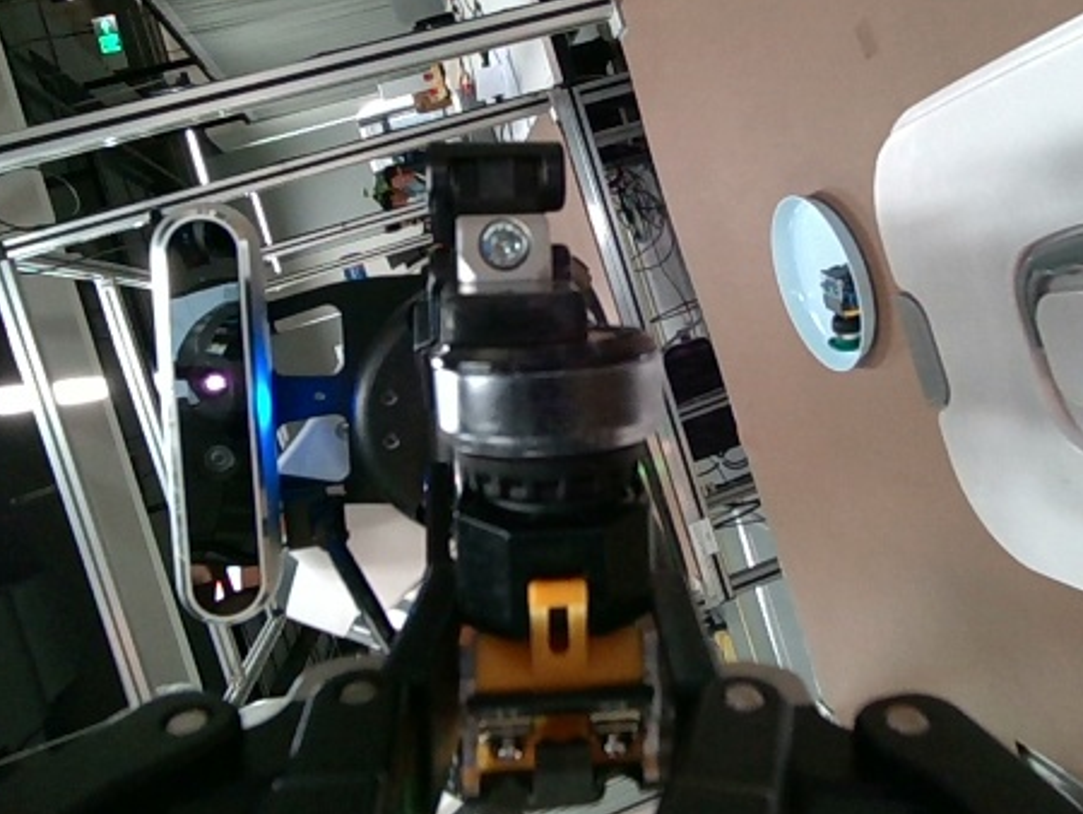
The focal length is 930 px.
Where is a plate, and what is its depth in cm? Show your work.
Position in the image: (812, 239)
Endpoints: (795, 197), (851, 366)
Span in pixels = sqrt((851 - 795)^2 + (366 - 197)^2) = 178 px
Actual span ≈ 17.8 cm
Depth = focal length * actual span / span in pixels = 930 * 17.8 / 178 = 93.0 cm
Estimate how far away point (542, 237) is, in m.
0.170
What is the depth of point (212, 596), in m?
0.274
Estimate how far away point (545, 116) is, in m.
2.350
